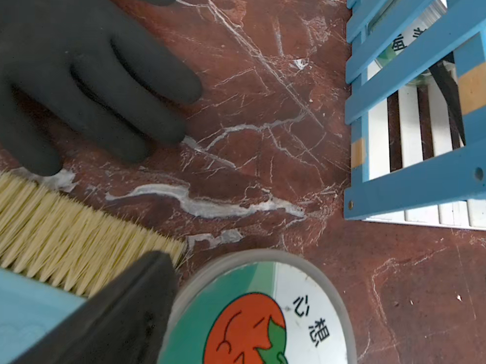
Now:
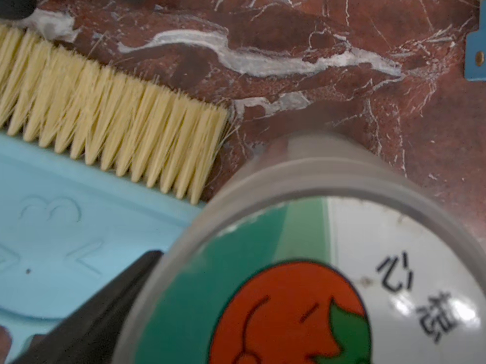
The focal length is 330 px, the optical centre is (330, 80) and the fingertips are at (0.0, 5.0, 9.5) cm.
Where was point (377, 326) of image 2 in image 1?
[290, 334]
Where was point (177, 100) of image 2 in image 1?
[149, 235]
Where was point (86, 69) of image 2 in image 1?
[83, 213]
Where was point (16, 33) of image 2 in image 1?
[32, 185]
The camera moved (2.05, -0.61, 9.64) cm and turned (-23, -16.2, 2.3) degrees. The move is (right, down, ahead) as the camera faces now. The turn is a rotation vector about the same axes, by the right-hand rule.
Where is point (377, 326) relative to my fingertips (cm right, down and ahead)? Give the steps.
Same point in image 1: (290, 334)
Lens distortion: small
Corrected for the turn = (290, 334) rotated by (23, 16.2, -2.3) degrees = (390, 166)
Shift in y = 166 - 326 = -160 px
Pixels from centre = 166 - 80 = 86 px
Depth = (focal length × move down - pixels from centre × move ahead) / shift = (330 × (-0.61) - 86 × 9.64) / (-160) = (-201.3 - 829.04) / (-160) = -1030.34 / (-160) = 6.4 cm
Right of the camera ≈ 0.9 cm
Down from the camera ≈ 4.5 cm
Offset = (right, down, depth) - fingertips = (0.9, 4.5, 6.4) - (0.0, 5.0, 9.5) = (0.9, -0.5, -3.1) cm
Between the fingers? no
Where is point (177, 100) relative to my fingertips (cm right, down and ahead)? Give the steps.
Same point in image 1: (149, 235)
Lens distortion: small
Corrected for the turn = (149, 235) rotated by (23, 16.2, -2.3) degrees = (270, 89)
Shift in x = 270 - 177 = 93 px
Pixels from centre = 270 - 330 = -60 px
Depth = (focal length × move right - pixels from centre × move ahead) / shift = (330 × 2.05 - (-60) × 9.64) / 93 = (676.5 - (-578.4)) / 93 = 1254.9 / 93 = 13.5 cm
Right of the camera = (x - centre x) × depth / focal length = (177 - 330) × 13.5 / 330 = -6.3 cm
Down from the camera = (y - centre y) × depth / focal length = (100 - 80) × 13.5 / 330 = 0.8 cm
Offset = (right, down, depth) - fingertips = (-6.3, 0.8, 13.5) - (0.0, 5.0, 9.5) = (-6.3, -4.2, 4.0) cm
Between the fingers? no
